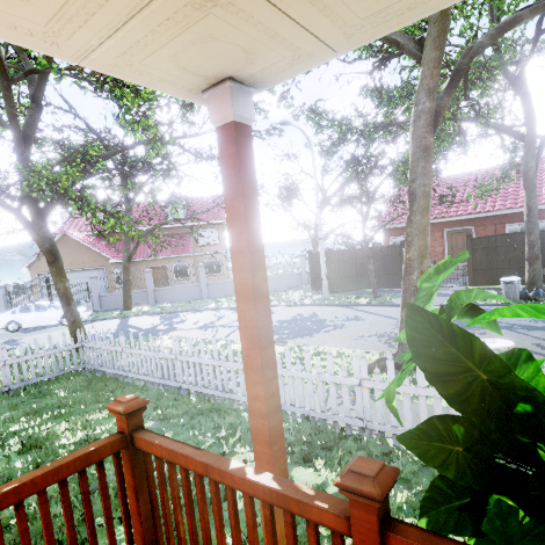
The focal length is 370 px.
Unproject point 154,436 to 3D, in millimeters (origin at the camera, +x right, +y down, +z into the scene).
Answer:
(-558, 786, 1748)

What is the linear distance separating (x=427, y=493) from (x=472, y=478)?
27cm

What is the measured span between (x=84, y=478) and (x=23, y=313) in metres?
22.9

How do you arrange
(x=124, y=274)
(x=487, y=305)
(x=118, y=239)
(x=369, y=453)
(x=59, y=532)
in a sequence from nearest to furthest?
(x=59, y=532) → (x=369, y=453) → (x=487, y=305) → (x=124, y=274) → (x=118, y=239)

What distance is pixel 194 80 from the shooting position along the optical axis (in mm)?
2271

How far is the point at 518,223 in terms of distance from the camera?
21.0 metres

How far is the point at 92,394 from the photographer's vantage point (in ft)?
25.4

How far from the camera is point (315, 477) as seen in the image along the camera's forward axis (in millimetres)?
4028

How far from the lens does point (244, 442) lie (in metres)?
4.90

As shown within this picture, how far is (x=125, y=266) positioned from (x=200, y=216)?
14361 millimetres

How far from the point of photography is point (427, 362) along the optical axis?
1.20 meters

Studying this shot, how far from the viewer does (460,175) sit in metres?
26.7

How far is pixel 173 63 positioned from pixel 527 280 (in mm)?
16151

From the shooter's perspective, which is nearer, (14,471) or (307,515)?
(307,515)

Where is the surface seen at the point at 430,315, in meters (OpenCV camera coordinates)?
(0.56, 0.16, 1.29)

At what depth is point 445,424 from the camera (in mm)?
1305

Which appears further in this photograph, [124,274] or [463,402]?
[124,274]

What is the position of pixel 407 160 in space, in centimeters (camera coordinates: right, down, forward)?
(411, -335, 1129)

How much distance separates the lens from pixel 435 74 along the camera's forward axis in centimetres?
709

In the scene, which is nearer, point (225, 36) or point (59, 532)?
point (225, 36)

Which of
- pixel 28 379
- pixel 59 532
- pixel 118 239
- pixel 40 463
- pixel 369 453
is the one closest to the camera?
pixel 59 532

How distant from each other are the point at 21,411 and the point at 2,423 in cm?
35

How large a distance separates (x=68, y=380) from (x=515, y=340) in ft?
35.5
